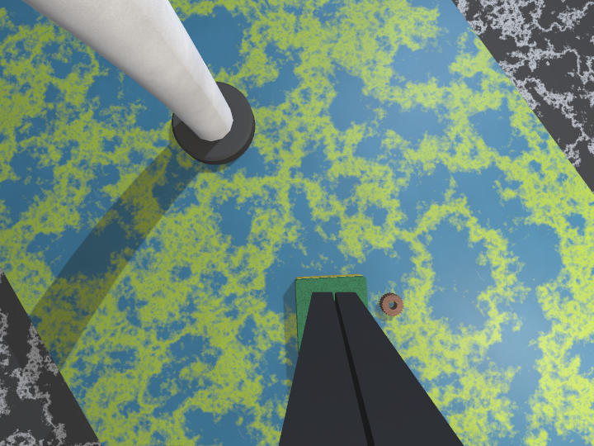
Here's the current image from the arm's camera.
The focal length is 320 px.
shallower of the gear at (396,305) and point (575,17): gear at (396,305)
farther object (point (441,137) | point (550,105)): point (550,105)
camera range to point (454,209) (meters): 0.362
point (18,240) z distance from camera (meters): 0.368
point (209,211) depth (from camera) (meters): 0.367
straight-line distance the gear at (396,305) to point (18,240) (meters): 0.428
